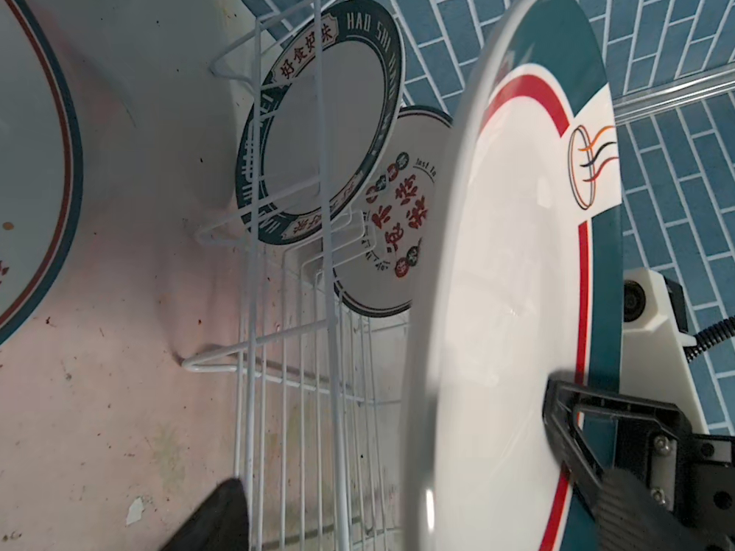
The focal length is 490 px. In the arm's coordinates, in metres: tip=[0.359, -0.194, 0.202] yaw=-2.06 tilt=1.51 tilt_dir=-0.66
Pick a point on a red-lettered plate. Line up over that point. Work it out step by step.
Red-lettered plate: at (400, 217)
Where the gripper would land: left of the picture
Gap right in the picture ≈ 0.190 m
Gap up in the picture ≈ 0.350 m
Picture right, in the arm's axes = (cos(yaw), sin(yaw)) = (cos(-2.06), sin(-2.06)) = (-0.470, -0.883)
Picture up, in the arm's axes = (-sin(yaw), cos(yaw)) = (0.883, -0.470)
Move = gap right × picture right + gap up × picture up = 0.190 × (-0.470, -0.883) + 0.350 × (0.883, -0.470) = (0.220, -0.332) m
Target = tip + move = (0.359, -0.194) + (0.220, -0.332) = (0.579, -0.526) m
Length of the move = √(0.220² + (-0.332)²) = 0.398 m
Lined up already (within 0.02 m)? 0.398 ≥ 0.02, so no
